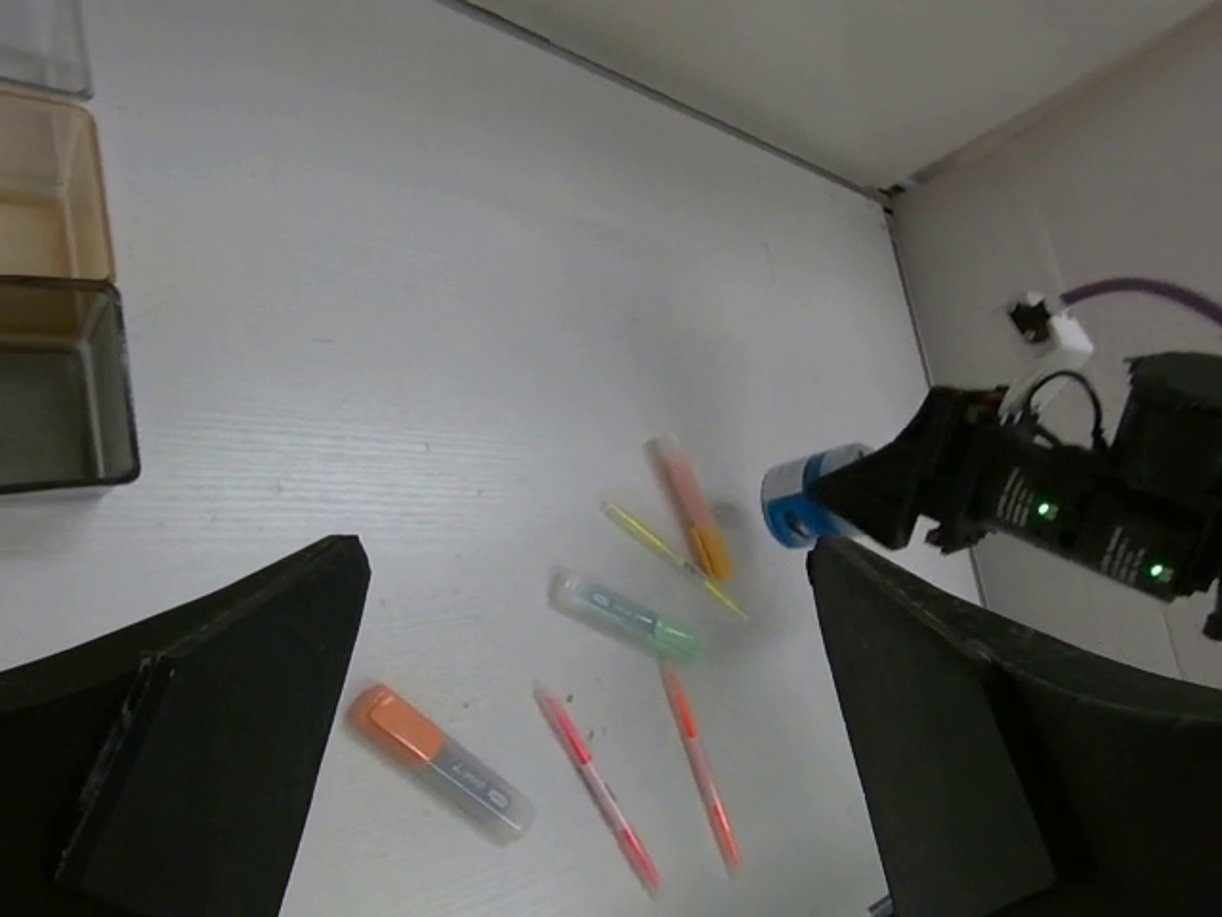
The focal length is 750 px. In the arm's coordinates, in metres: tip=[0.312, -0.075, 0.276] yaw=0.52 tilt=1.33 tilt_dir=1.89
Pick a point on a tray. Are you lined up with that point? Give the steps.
Tray: pixel (58, 383)
Going straight down, the gripper lands at: (248, 667)
Offset right in the picture ~ -0.099 m
Offset up in the picture ~ 0.113 m
Picture right, in the arm's axes = (cos(yaw), sin(yaw)) = (cos(0.52), sin(0.52)) = (0.868, 0.497)
Picture up, in the arm's axes = (-sin(yaw), cos(yaw)) = (-0.497, 0.868)
Move = offset right * picture right + offset up * picture up = -0.099 * (0.868, 0.497) + 0.113 * (-0.497, 0.868) = (-0.142, 0.049) m
New position = tip + move = (0.312, -0.075) + (-0.142, 0.049) = (0.170, -0.026) m
Distance to move = sqrt((-0.142)**2 + 0.049**2) = 0.150 m
Lined up (within 0.02 m)? 0.150 >= 0.02, so no
